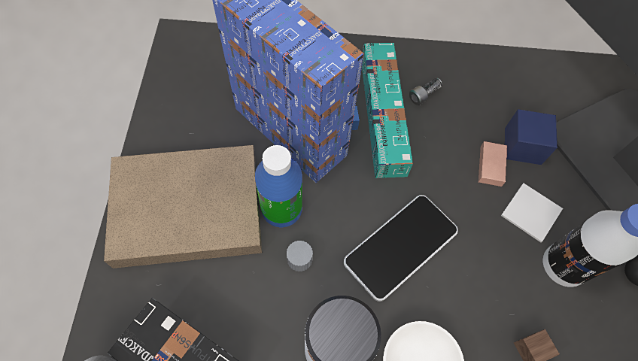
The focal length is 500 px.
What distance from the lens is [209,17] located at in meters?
1.92

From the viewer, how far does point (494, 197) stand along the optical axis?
2.196ft

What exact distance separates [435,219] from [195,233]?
0.30m

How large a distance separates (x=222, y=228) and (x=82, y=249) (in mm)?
1092

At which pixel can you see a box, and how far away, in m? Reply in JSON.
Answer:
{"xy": [182, 207], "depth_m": 0.616}

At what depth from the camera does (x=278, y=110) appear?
0.60m

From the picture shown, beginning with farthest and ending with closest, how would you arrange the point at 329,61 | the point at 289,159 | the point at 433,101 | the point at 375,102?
the point at 433,101 → the point at 375,102 → the point at 289,159 → the point at 329,61

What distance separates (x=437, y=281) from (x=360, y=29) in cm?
147.2

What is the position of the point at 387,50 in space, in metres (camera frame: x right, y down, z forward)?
(0.098, -0.188, 0.723)

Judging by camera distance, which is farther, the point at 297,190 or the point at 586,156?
the point at 586,156

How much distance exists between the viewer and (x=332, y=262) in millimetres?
625

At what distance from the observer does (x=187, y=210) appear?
2.015 feet

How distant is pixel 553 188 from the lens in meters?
0.68

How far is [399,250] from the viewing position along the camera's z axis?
625 mm

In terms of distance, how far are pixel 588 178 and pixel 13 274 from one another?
1.51 metres

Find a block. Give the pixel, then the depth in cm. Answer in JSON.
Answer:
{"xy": [530, 137], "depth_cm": 65.2}

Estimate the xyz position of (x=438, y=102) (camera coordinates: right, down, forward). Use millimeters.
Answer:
(174, -114, 733)

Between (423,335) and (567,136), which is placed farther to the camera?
(567,136)

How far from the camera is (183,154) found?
0.65 meters

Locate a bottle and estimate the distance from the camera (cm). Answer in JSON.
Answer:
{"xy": [279, 187], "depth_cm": 54.7}
